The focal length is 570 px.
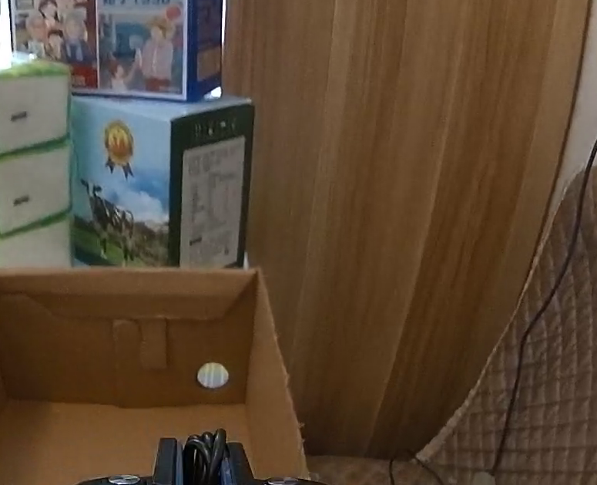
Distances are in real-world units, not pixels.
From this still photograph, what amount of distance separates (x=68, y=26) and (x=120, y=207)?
0.202 meters

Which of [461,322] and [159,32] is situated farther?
[461,322]

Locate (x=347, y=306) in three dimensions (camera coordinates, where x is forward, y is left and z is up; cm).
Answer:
(82.8, -7.1, -9.0)

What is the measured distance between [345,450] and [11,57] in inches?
31.20

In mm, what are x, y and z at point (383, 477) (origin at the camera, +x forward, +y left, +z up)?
(806, -135, -343)

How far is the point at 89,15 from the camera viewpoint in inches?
20.99

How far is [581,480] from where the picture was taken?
22.41 inches

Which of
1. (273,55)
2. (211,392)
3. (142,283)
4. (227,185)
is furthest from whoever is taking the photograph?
(273,55)

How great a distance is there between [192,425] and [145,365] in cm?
6.1

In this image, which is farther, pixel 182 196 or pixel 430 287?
pixel 430 287

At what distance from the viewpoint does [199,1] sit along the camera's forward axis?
52.3 cm

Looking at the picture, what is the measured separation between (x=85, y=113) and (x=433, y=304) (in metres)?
0.559

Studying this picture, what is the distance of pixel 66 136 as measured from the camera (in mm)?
541

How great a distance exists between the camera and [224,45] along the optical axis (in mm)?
645

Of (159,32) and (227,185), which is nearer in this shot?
(159,32)

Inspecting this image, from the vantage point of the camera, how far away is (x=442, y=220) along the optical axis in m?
0.796

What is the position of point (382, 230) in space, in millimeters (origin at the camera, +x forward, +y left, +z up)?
(784, -115, 17)

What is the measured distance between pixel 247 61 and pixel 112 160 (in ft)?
0.684

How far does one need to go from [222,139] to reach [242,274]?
0.680 ft

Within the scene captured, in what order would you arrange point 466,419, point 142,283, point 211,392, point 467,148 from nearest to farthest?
point 142,283, point 211,392, point 467,148, point 466,419

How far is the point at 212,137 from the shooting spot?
1.818ft

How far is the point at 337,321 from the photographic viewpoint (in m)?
0.835

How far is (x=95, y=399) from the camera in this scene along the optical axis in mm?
432
